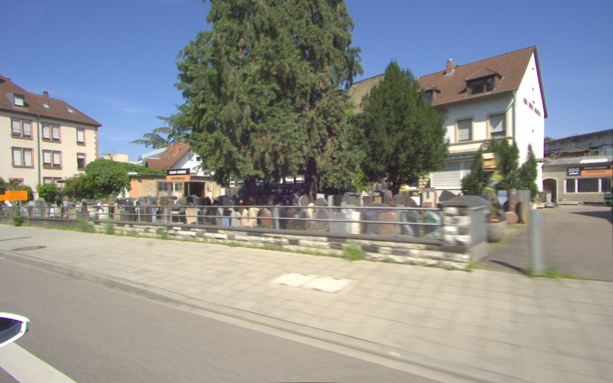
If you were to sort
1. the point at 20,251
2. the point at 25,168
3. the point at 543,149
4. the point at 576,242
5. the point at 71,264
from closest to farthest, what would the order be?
1. the point at 71,264
2. the point at 576,242
3. the point at 20,251
4. the point at 25,168
5. the point at 543,149

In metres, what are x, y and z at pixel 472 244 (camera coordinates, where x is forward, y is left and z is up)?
(7.73, -4.09, -1.12)

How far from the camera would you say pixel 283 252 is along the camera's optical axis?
7.40m

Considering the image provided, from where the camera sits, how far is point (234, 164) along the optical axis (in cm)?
1263

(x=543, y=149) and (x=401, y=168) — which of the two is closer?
(x=401, y=168)

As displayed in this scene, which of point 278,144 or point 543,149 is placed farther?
point 543,149

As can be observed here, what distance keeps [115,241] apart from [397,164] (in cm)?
1375

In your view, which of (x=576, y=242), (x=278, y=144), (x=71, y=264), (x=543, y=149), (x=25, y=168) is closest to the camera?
(x=71, y=264)

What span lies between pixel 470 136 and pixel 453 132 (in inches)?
55.4

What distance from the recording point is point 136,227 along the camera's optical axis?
10686 mm

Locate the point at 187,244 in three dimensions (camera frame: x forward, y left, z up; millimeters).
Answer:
(8706, 3321, -1261)

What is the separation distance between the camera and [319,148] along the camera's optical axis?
679 inches

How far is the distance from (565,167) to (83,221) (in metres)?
35.5

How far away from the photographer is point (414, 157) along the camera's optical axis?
17.2m

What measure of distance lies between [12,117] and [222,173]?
41.2 metres

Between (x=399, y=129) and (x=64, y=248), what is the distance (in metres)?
14.4

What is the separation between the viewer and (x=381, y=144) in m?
17.3

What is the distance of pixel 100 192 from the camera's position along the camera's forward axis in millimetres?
32364

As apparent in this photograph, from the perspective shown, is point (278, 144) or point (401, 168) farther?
point (401, 168)

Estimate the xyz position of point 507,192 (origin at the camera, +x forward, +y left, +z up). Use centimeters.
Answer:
(1307, -839, 19)

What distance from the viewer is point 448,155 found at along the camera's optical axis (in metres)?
25.2

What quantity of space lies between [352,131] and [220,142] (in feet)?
31.0

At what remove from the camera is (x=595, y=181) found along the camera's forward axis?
87.2ft
